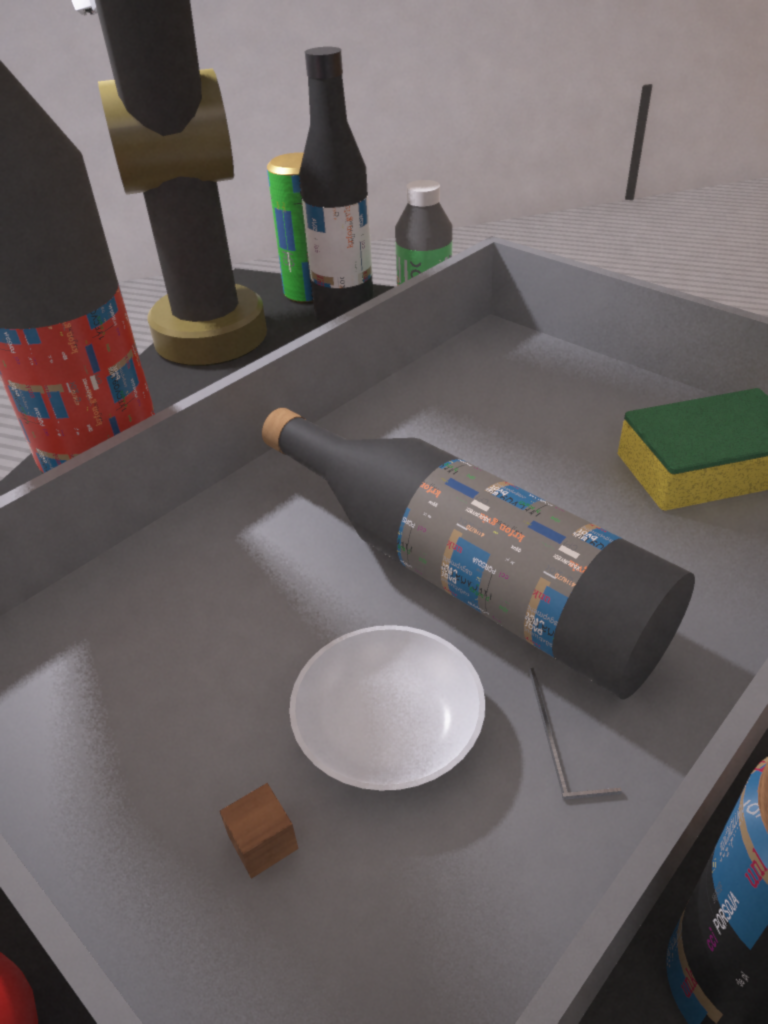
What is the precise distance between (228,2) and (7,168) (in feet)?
7.849

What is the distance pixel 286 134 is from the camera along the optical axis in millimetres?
2648

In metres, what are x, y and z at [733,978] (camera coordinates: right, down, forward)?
(0.120, 0.161, 0.272)

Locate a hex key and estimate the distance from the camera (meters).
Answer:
(556,755), 0.405 meters

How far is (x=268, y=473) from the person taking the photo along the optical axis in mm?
596

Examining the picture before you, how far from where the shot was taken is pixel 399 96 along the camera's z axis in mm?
2676

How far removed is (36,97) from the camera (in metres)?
2.380

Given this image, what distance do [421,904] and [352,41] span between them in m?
2.753

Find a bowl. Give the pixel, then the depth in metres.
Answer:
[387, 707], 0.430 metres

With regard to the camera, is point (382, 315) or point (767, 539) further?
point (382, 315)

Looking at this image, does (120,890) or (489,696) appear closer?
(120,890)

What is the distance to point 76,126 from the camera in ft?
8.064

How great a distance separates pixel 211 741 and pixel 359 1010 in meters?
0.152

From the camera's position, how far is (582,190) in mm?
3088

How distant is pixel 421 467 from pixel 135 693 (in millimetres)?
210

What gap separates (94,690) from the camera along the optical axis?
0.452 m

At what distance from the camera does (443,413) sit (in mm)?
646

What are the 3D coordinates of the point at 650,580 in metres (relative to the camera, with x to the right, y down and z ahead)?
(0.133, 0.034, 0.394)

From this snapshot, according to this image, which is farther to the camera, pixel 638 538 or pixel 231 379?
pixel 231 379
